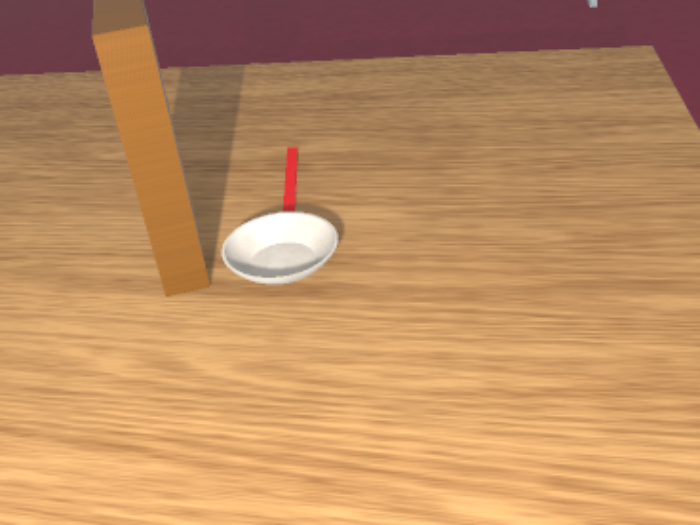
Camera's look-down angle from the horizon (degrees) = 36°
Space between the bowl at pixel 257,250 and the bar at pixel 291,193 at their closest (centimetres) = 3 cm
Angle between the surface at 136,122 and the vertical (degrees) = 0°
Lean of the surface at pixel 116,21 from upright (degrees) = 89°
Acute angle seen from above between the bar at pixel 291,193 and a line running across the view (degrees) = 88°
